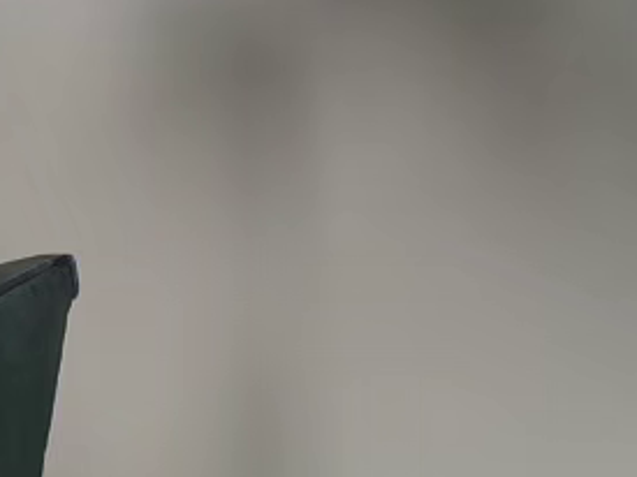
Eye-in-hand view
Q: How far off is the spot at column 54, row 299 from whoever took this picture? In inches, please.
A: 3.7 inches
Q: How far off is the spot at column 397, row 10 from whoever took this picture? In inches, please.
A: 11.1 inches
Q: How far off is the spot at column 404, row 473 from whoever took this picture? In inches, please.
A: 8.0 inches
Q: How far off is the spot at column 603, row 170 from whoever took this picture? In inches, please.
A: 9.5 inches
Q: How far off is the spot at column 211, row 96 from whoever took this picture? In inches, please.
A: 10.5 inches
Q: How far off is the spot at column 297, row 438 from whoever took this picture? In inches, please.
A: 8.1 inches
